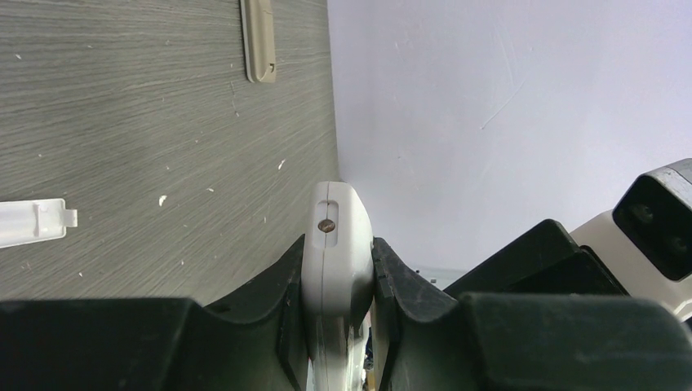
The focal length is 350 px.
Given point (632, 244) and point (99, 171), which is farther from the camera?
point (99, 171)

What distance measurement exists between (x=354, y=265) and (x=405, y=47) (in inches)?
26.83

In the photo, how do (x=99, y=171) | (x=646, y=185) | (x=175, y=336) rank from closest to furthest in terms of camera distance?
(x=175, y=336)
(x=646, y=185)
(x=99, y=171)

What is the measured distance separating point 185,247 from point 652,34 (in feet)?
2.599

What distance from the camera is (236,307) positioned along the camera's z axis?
0.072 meters

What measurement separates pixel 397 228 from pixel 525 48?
1.504ft

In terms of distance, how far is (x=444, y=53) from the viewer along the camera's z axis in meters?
0.680

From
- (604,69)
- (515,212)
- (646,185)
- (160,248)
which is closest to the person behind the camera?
(646,185)

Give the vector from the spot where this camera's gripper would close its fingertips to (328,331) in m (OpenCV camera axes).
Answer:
(-0.002, 0.019, -0.052)

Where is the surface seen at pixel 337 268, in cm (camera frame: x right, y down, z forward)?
(-0.2, 1.9, 9.5)

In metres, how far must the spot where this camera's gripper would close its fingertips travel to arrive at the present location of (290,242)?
0.415

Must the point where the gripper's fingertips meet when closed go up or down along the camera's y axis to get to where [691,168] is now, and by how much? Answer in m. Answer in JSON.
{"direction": "up", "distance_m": 0.031}

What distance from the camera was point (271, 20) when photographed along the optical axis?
0.413 meters

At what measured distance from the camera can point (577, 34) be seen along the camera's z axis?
0.620 metres

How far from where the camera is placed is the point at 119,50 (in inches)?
9.69

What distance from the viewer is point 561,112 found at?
677 millimetres

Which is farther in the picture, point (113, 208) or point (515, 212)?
point (515, 212)

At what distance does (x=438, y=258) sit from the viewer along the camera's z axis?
2.821 feet

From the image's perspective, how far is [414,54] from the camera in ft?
2.274

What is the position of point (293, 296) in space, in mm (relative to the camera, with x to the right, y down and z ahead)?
(-13, 25, 87)

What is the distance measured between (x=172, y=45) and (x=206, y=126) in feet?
0.252

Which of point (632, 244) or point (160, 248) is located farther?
point (160, 248)

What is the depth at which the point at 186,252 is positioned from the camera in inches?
12.67

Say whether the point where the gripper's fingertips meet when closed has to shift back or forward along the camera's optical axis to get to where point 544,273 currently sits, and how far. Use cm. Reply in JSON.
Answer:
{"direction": "forward", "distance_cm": 2.9}

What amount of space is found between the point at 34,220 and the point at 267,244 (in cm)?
29.2

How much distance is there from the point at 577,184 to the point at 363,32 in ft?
1.761

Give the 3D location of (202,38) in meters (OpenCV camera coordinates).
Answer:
(-0.136, -0.150, 0.332)
